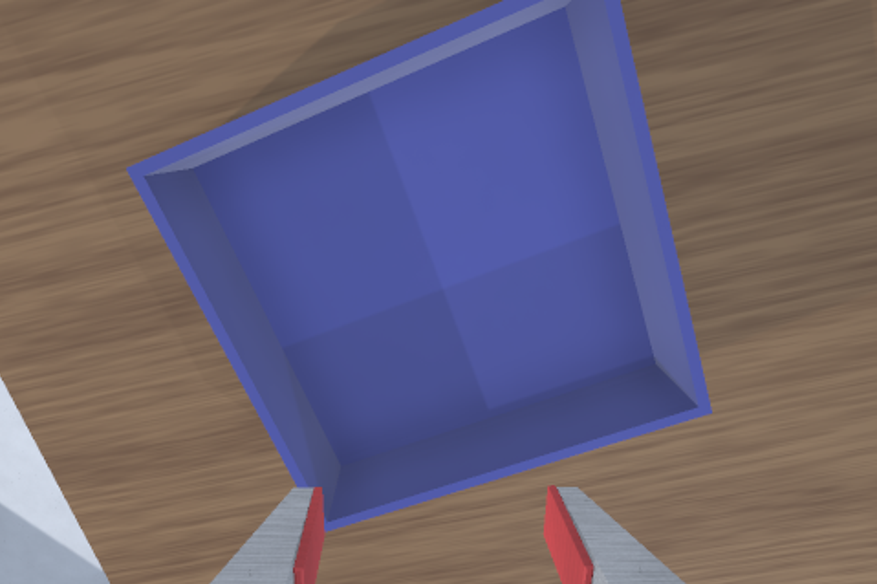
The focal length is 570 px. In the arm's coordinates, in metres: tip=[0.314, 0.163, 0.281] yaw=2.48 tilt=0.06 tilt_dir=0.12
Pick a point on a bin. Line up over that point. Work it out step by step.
Bin: at (442, 259)
Where the gripper would land: (428, 280)
Offset right in the image ≈ 0.010 m
Offset up in the image ≈ 0.015 m
Image right, in the arm's axes = (cos(yaw), sin(yaw)) = (cos(2.48), sin(2.48)) = (-0.789, 0.614)
Image up, in the arm's axes = (-sin(yaw), cos(yaw)) = (-0.614, -0.789)
Move = offset right * image right + offset up * image up = 0.010 * (-0.789, 0.614) + 0.015 * (-0.614, -0.789) = (-0.017, -0.006) m
Target = tip + move = (0.314, 0.163) + (-0.017, -0.006) = (0.297, 0.157) m
Distance to move = sqrt((-0.017)^2 + (-0.006)^2) = 0.018 m
Lined up before moving (within 0.02 m)? 0.018 < 0.02, so yes
